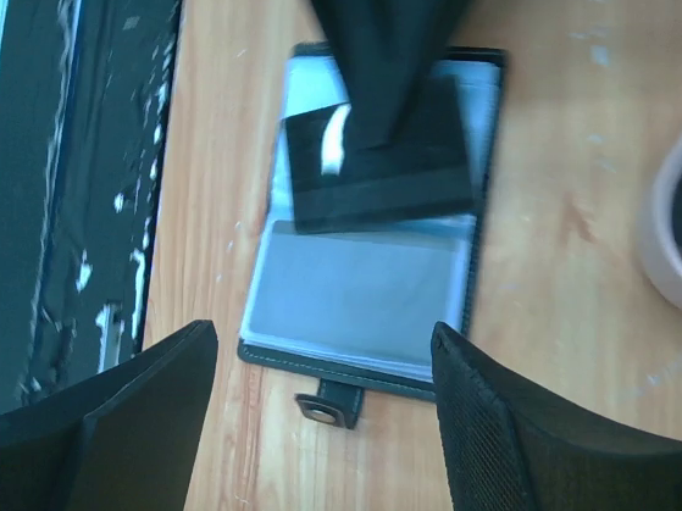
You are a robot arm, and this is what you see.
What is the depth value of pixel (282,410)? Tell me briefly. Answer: Somewhere near 242 mm.
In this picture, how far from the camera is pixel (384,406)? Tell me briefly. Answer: Maybe 231 mm.
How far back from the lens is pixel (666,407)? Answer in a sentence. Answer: Pixel (666,407) sits about 203 mm away.
